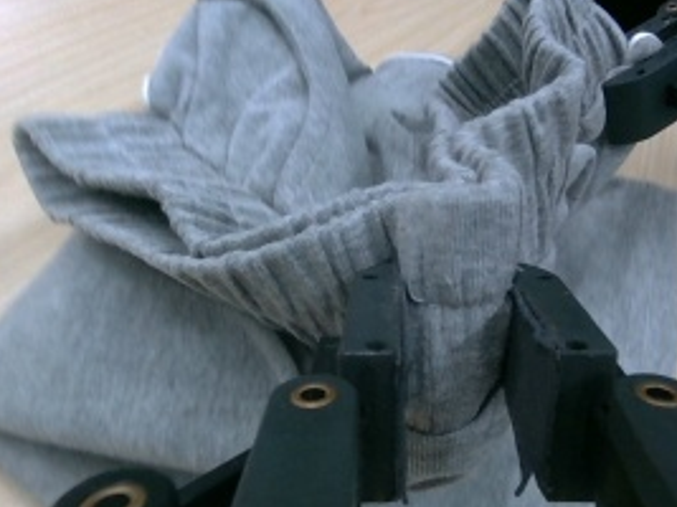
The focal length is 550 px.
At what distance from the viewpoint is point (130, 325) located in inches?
6.48

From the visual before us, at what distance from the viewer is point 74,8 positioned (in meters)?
0.318

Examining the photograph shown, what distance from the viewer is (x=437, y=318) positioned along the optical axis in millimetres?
96

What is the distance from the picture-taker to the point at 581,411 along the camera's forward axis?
0.070 metres

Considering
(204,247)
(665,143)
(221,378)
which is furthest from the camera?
(665,143)

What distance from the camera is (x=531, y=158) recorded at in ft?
0.413

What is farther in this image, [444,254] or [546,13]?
[546,13]

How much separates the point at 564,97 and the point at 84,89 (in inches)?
8.89

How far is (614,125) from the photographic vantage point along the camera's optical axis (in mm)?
170

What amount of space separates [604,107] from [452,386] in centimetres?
12.0

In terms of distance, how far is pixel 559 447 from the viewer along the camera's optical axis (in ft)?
0.236

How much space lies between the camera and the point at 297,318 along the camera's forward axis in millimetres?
129

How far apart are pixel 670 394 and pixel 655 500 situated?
0.059 feet

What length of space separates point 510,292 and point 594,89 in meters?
0.108

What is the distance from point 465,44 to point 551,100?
25.5 cm

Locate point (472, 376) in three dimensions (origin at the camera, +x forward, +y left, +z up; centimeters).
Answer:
(9.7, -2.4, -2.2)

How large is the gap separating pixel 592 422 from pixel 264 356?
10.4 centimetres

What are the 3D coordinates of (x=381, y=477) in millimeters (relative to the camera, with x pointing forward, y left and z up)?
(78, -6, -32)

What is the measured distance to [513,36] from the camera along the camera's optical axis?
17.5cm

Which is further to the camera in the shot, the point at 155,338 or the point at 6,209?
the point at 6,209

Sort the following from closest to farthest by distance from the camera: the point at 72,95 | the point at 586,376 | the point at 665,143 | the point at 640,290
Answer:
the point at 586,376
the point at 640,290
the point at 72,95
the point at 665,143

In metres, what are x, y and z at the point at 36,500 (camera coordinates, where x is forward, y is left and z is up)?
(0.142, 0.073, -0.060)

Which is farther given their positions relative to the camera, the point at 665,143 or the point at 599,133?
the point at 665,143
